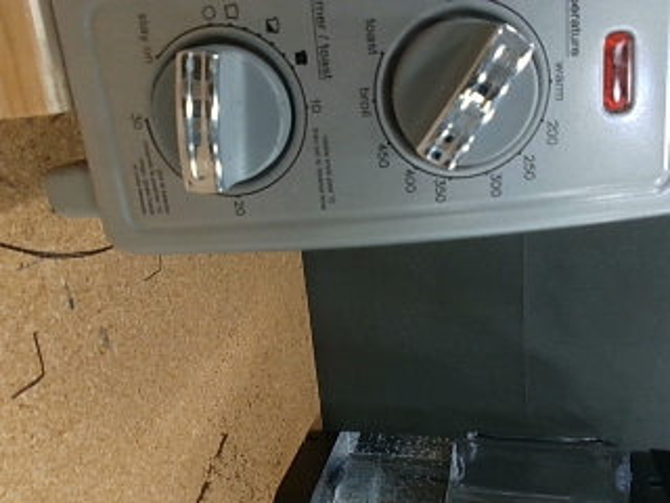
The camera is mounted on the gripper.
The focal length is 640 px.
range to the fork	not visible
red lamp pixel	(620, 74)
the point at (195, 472) camera distance	38.3 cm
